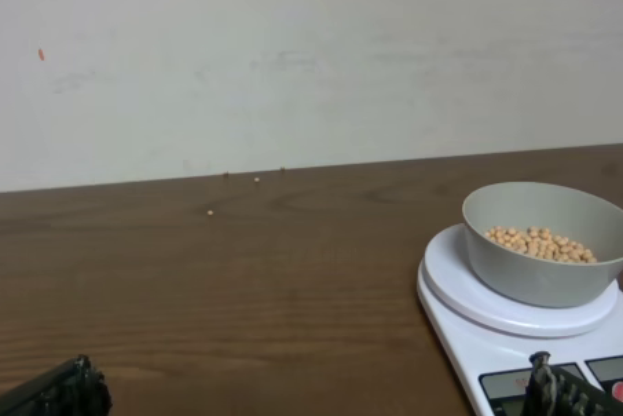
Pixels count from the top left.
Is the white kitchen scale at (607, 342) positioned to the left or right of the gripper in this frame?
right
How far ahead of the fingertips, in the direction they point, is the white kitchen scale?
approx. 166mm
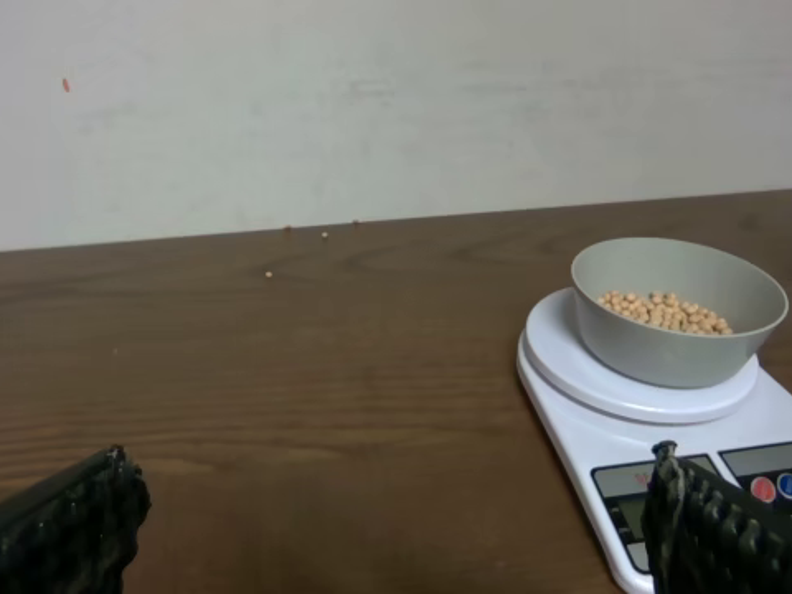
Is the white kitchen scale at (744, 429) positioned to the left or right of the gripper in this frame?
right
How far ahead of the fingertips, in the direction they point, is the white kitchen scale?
approx. 166mm
